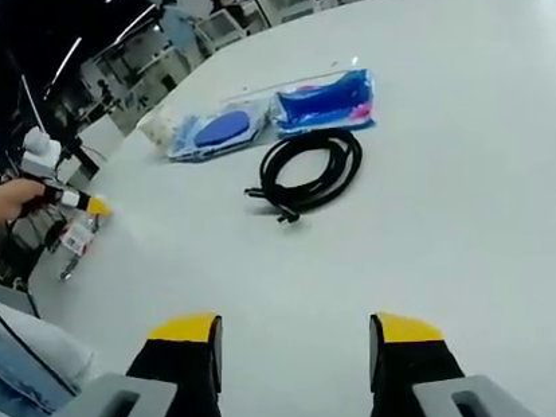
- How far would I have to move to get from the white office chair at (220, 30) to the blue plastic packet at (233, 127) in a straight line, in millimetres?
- ~2902 millimeters
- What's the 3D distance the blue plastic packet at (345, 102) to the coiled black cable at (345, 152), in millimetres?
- ~107 millimeters
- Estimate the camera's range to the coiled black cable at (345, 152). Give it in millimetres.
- ~255 millimeters
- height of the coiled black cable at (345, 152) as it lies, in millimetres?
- ~19 millimeters
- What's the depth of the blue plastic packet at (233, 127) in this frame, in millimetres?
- ~421 millimeters
